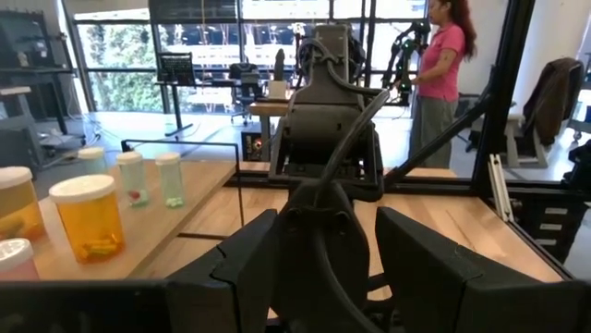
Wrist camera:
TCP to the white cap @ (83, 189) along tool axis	121 mm
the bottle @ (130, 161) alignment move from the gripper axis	198 mm left; 49 mm down
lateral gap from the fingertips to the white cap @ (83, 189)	183 mm left
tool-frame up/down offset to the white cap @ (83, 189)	41 mm down
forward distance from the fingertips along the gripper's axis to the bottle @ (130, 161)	217 mm
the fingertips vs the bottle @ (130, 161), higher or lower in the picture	lower
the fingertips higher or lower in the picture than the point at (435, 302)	higher
